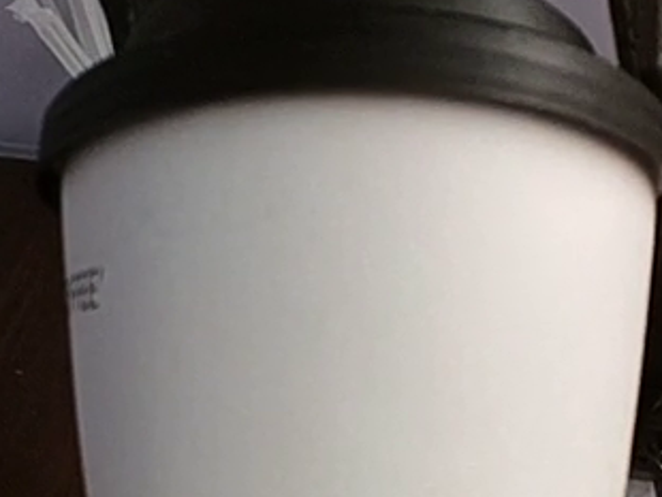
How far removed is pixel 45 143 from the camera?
7.7cm

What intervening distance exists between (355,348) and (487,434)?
1.4 centimetres

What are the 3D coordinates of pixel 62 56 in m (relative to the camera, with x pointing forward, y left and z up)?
(0.434, 0.170, 0.128)

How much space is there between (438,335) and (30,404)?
42.2 cm

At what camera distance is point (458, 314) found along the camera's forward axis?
2.40 inches

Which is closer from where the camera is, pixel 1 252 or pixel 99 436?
pixel 99 436

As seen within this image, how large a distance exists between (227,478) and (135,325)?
1.7 centimetres

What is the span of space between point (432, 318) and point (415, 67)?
0.071 feet

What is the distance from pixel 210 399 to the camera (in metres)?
0.063

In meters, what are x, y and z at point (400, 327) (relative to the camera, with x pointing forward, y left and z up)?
(0.060, -0.006, -0.007)

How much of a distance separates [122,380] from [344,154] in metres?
0.031

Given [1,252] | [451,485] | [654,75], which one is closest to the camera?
[451,485]

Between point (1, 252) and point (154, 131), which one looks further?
point (1, 252)

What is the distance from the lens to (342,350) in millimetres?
60

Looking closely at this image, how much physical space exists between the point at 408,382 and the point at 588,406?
20 millimetres

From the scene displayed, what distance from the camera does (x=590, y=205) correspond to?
0.218 feet

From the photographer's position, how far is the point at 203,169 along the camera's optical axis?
6.3 cm

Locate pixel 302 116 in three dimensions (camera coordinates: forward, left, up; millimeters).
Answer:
(61, 2, 11)

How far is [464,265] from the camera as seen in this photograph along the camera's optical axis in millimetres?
61

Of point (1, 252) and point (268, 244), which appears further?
point (1, 252)

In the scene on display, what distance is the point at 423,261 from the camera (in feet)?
0.199

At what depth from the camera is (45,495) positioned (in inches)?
14.64

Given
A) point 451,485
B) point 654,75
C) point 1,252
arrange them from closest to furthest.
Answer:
point 451,485 → point 654,75 → point 1,252
